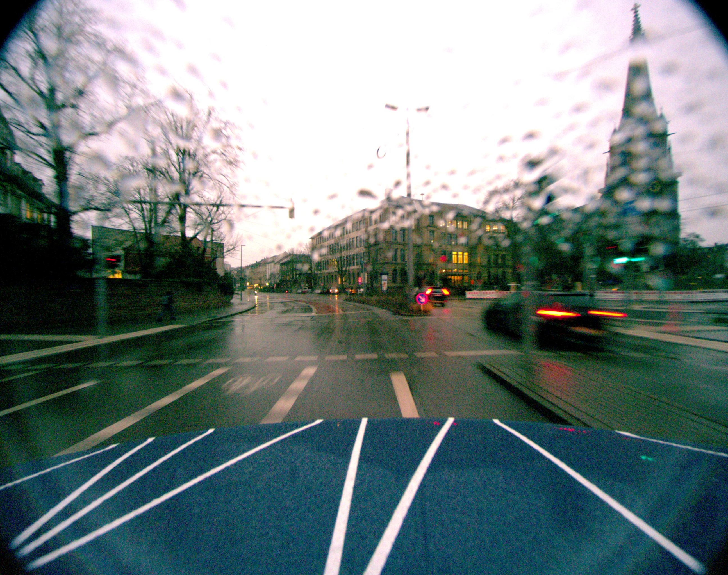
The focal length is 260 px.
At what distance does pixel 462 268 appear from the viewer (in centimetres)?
6381

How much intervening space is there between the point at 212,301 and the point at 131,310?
7818 mm

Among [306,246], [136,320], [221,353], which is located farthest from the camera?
[306,246]

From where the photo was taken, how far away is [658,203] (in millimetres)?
74027

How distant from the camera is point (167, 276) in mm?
21888

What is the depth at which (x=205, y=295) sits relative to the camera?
2123 cm

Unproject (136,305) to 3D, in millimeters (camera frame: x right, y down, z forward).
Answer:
(-13460, 862, 15054)

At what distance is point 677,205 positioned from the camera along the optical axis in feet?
237

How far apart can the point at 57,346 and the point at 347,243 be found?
50.4 meters

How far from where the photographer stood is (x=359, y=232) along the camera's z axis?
64.4 metres

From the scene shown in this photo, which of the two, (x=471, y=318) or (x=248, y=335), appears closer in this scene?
(x=248, y=335)

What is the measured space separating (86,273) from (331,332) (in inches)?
505

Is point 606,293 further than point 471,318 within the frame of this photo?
Yes

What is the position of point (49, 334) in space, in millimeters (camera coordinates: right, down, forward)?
(-13280, 1851, 10740)

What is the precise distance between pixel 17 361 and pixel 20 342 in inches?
145

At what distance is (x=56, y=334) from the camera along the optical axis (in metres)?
10.7

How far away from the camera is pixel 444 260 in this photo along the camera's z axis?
2567 inches

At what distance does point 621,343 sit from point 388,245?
167ft

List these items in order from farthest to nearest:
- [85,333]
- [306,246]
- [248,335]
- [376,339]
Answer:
[306,246]
[85,333]
[248,335]
[376,339]

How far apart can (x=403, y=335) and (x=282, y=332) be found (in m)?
4.99

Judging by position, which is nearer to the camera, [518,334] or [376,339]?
[518,334]

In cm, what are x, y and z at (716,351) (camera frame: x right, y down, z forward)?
(898, 156, 653)

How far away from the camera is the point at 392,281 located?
55639 mm
